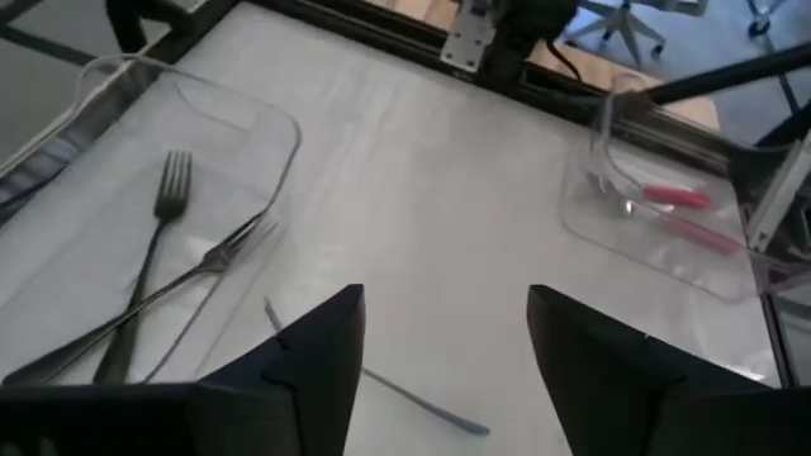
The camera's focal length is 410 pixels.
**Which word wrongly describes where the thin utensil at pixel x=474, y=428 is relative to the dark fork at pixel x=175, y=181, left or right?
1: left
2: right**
1

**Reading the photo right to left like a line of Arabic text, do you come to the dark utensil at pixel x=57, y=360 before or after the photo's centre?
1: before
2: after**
2

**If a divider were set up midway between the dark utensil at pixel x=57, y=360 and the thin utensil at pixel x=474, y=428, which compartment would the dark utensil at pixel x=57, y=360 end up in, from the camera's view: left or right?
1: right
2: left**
2

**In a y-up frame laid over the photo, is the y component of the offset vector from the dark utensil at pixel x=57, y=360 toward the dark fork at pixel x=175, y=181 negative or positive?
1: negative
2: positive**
2

